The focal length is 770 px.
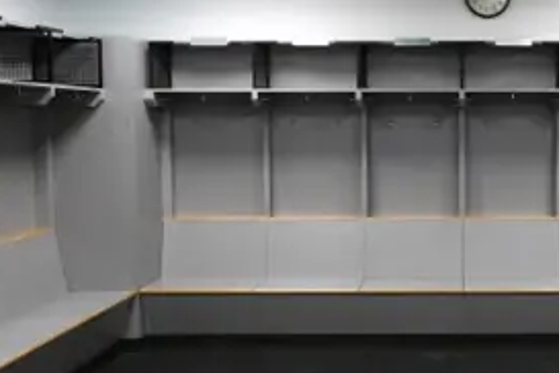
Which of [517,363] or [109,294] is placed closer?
[517,363]

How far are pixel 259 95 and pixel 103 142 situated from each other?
3.52ft

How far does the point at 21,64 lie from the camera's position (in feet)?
17.2

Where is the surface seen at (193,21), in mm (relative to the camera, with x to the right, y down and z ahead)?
(-610, -1219, 5860)

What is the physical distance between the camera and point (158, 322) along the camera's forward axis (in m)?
5.50

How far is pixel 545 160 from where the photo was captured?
547 cm

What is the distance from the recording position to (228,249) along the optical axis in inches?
228

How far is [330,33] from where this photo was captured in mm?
5691

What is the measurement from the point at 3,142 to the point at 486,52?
3.25 meters

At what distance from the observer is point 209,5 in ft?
19.1

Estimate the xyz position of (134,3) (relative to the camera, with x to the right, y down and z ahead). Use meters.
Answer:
(-1.04, -1.35, 5.93)

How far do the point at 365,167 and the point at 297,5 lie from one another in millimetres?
1294

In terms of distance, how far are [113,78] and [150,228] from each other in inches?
41.9

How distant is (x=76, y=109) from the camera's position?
17.9 ft

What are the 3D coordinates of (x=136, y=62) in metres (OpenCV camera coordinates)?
(-0.94, -0.84, 5.46)

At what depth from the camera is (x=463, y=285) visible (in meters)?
5.19

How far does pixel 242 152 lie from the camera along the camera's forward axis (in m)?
5.88

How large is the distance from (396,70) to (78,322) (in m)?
2.69

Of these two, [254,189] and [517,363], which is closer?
[517,363]

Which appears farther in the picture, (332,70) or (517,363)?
(332,70)

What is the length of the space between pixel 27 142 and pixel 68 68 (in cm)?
57
